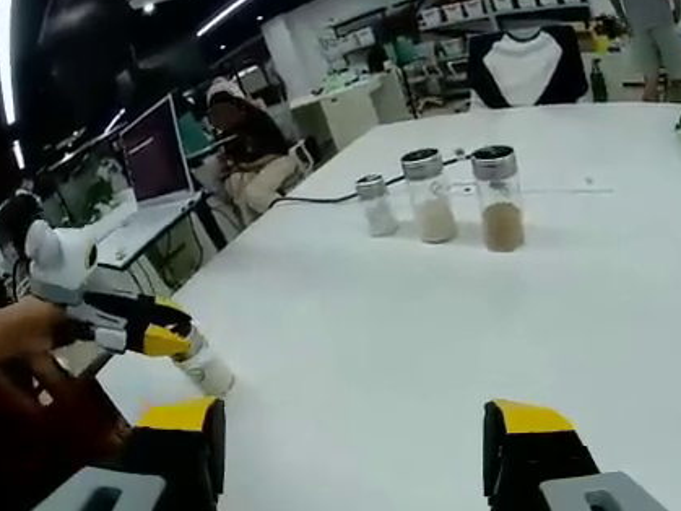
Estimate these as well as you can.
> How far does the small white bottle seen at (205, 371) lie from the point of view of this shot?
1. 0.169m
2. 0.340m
2
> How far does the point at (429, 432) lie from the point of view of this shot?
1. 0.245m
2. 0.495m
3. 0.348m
1
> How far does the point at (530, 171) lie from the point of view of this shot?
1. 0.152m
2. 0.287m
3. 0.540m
3
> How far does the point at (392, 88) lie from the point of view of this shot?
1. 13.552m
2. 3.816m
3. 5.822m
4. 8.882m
2
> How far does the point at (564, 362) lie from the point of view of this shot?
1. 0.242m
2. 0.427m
1
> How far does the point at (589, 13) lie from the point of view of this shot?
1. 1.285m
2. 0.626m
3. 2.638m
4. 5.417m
3
